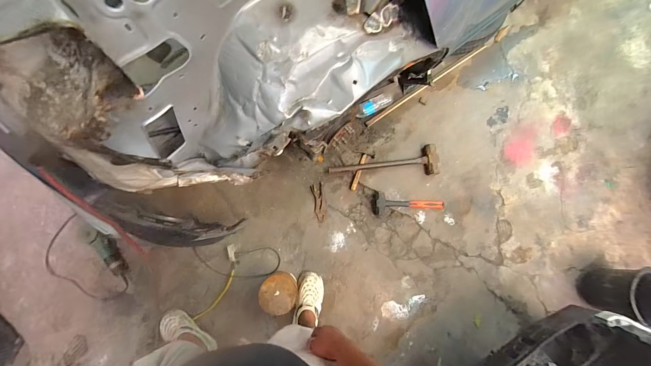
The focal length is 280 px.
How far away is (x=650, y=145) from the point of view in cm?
141.6

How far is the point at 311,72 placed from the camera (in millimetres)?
601

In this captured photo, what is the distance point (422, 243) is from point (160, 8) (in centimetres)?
141.4

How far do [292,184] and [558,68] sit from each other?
62.65 inches

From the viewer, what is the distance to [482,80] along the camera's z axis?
1.60m

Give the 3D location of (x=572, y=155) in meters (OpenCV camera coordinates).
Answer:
(1.350, -0.151, 1.514)

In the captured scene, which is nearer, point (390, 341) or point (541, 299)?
point (390, 341)

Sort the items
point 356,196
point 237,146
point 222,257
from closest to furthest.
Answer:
point 237,146, point 222,257, point 356,196

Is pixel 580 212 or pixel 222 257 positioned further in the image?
pixel 580 212

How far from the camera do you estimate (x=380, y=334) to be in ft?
4.45

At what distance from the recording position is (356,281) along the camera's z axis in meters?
1.40

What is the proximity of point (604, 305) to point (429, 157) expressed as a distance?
1.16 m

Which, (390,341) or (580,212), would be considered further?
(580,212)

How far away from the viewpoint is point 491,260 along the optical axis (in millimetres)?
1461

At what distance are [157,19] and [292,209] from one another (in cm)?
106.7

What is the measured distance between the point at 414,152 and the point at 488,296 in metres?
0.85

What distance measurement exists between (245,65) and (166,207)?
1.03m

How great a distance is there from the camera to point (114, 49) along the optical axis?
0.43m

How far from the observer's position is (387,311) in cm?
138.3

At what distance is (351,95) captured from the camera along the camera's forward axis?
64.9 cm

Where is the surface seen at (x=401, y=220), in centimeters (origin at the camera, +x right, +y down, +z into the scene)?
(40.7, 20.0, 147.7)

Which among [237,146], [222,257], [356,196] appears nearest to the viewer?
[237,146]

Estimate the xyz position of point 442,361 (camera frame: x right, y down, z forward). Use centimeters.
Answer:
(57.3, 87.7, 136.3)
